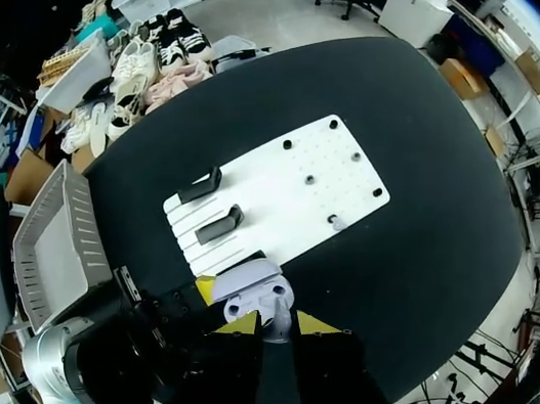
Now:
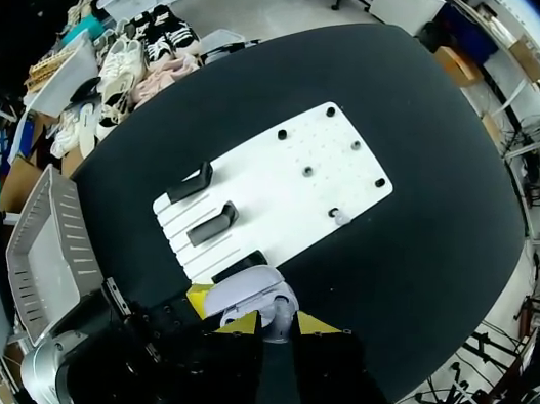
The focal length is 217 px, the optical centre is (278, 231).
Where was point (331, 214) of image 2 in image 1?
[330, 220]
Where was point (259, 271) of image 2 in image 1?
[262, 265]
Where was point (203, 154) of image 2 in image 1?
[213, 160]
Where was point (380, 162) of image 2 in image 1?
[379, 173]
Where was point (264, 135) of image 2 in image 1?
[271, 144]
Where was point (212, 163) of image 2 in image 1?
[221, 168]
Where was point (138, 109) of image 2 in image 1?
[151, 114]
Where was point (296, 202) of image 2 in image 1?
[298, 207]
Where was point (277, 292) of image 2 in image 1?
[278, 282]
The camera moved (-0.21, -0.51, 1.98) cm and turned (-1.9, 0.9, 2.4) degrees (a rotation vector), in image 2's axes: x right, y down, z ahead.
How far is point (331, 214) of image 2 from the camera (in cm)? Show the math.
Same point in image 1: (330, 220)
Lens distortion: small
Without the rotation = (330, 220) rotated by (1.9, -0.9, -2.4) degrees = (326, 211)
Shift in x = 326 - 331 = -5 px, too small to triangulate
Estimated depth: about 25.8 cm
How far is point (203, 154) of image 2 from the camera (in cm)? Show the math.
Same point in image 1: (213, 160)
Lens distortion: too large to triangulate
Estimated depth: about 27.4 cm
